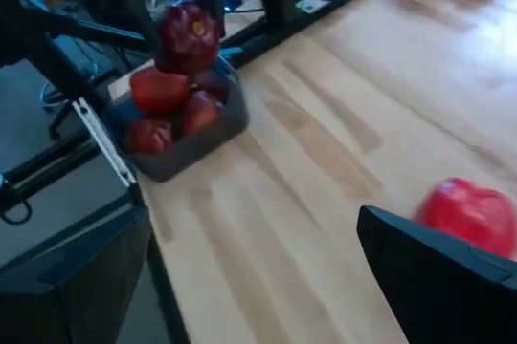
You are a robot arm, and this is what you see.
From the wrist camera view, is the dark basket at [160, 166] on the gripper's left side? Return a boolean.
True

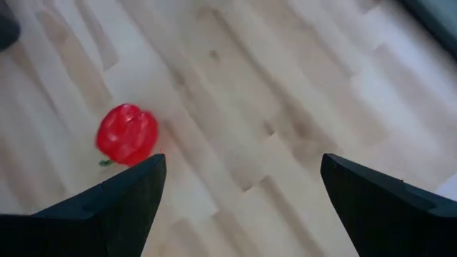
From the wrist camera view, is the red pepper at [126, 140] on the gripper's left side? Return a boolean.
True

